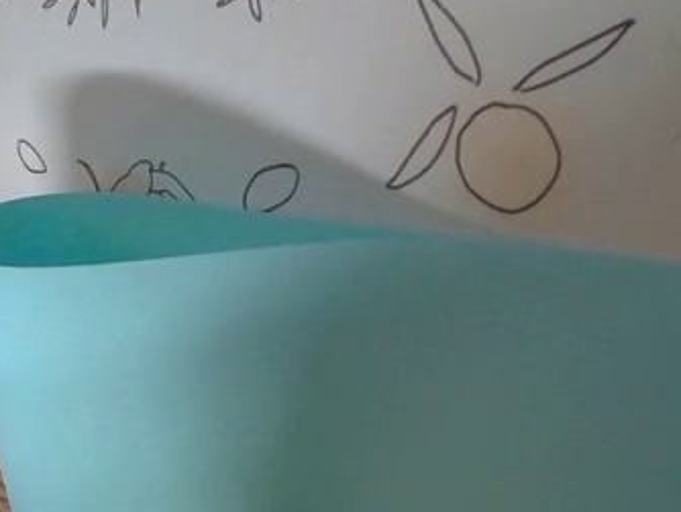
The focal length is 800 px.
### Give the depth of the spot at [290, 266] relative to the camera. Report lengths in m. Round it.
Close to 0.08 m.

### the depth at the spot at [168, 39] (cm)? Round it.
About 9 cm.

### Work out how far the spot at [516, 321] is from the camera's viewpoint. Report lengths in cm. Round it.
Approximately 7 cm.

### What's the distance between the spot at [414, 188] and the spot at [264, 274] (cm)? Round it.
Somewhere around 2 cm.

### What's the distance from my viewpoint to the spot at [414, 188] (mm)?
I'd estimate 73 mm.

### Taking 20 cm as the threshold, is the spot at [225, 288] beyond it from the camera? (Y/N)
N

